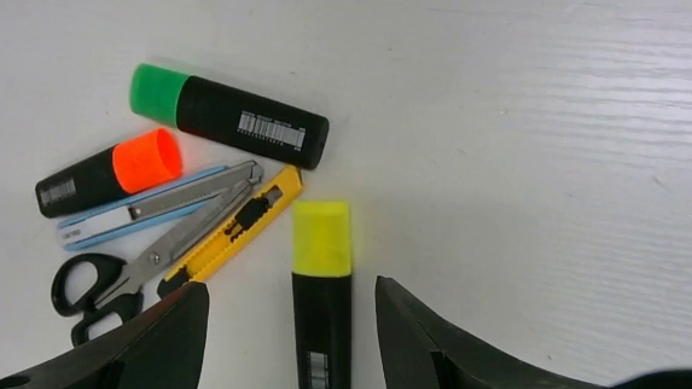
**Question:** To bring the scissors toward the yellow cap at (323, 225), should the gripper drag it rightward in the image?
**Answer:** Yes.

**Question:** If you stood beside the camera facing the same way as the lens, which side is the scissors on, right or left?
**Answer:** Left.

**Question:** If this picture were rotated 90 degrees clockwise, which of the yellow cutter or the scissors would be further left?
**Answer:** The scissors.

